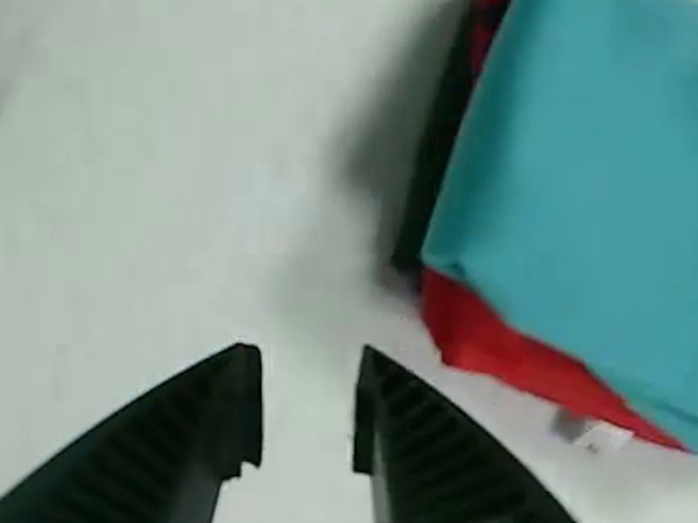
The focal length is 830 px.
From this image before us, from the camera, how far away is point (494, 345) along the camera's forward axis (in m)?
0.270

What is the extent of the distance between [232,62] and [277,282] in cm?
8.1

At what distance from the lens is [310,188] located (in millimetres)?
302

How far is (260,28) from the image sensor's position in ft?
0.986

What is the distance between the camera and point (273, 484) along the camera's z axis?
296 mm

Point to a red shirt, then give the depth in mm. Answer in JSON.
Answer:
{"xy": [511, 340], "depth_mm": 271}

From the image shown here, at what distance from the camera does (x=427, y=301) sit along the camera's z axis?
0.278 meters

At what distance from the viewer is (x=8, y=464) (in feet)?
0.916

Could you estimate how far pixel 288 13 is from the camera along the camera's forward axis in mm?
303

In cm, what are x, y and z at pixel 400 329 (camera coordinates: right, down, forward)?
(1.9, 2.5, 30.6)

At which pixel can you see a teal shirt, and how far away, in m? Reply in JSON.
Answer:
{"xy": [658, 201], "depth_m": 0.266}

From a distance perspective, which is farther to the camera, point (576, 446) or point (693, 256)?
point (576, 446)

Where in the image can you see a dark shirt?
(446, 145)

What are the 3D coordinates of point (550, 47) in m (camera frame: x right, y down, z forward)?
(0.063, -0.068, 0.267)

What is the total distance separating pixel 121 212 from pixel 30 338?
0.053 metres

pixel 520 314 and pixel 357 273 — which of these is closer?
pixel 520 314

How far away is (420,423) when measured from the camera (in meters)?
0.115

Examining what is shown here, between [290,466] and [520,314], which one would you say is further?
[290,466]

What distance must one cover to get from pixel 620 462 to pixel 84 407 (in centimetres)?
19.8
